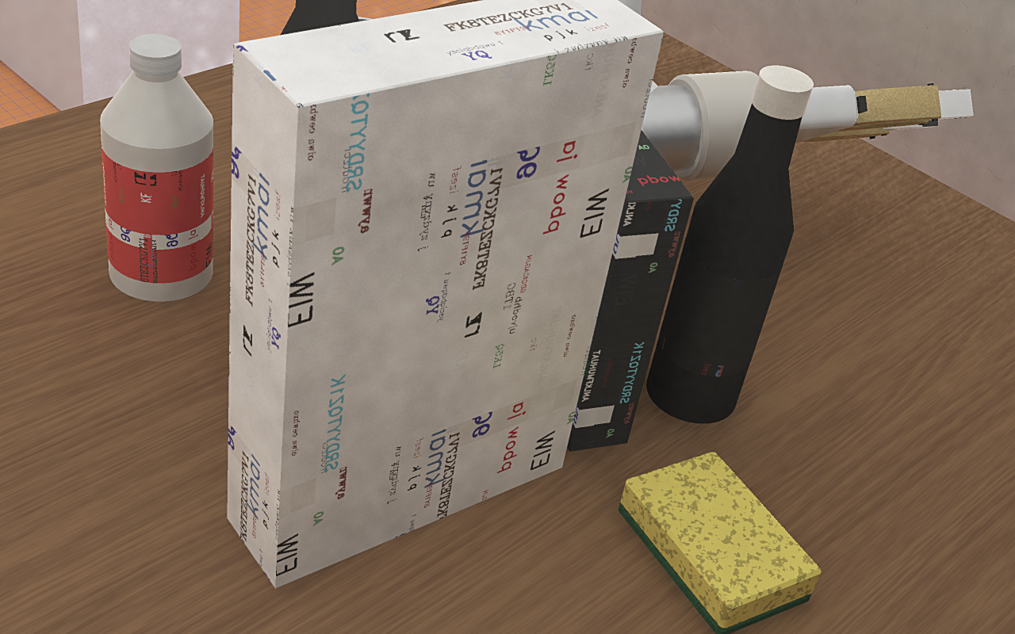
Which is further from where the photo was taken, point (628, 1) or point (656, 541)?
point (628, 1)

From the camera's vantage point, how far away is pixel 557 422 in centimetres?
75.0

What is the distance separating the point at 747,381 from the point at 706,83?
20.7 cm

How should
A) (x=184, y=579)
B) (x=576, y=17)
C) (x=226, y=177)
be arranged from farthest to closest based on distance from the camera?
1. (x=226, y=177)
2. (x=184, y=579)
3. (x=576, y=17)

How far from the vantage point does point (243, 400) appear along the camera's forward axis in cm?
64.4

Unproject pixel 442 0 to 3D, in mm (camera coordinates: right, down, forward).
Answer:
(-170, -824, 3395)

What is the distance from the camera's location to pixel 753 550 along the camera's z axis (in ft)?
2.348

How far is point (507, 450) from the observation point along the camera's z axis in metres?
0.736

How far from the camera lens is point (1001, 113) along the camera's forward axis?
114.4 centimetres

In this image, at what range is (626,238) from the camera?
0.698 metres

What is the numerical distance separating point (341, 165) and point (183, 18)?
2300 mm

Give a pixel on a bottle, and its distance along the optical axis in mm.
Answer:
[158,177], 794 mm

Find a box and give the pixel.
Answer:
(419, 261)

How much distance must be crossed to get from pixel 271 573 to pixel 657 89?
42.7 cm

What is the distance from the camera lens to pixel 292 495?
0.644 meters

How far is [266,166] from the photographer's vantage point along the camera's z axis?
1.789 ft

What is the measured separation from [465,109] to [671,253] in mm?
198

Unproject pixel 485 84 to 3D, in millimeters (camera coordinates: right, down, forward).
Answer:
(-9, -100, 559)

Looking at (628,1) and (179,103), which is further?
(628,1)
